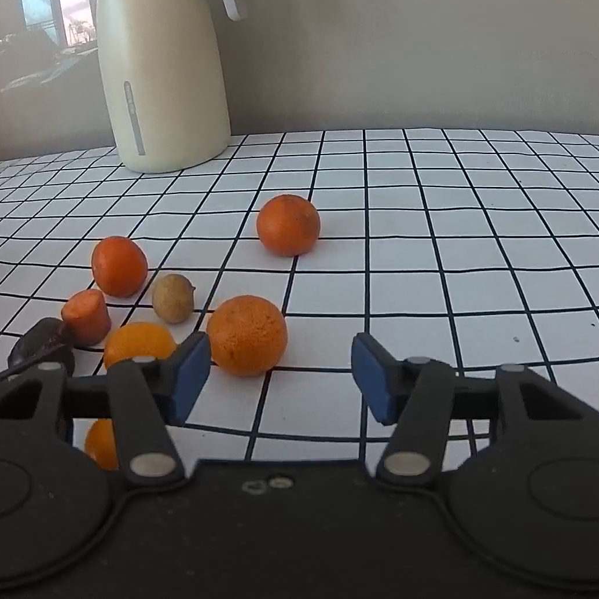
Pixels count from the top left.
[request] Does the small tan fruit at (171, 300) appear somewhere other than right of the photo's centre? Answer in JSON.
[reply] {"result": "yes"}
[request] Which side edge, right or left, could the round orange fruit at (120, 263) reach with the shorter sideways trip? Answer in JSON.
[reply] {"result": "left"}
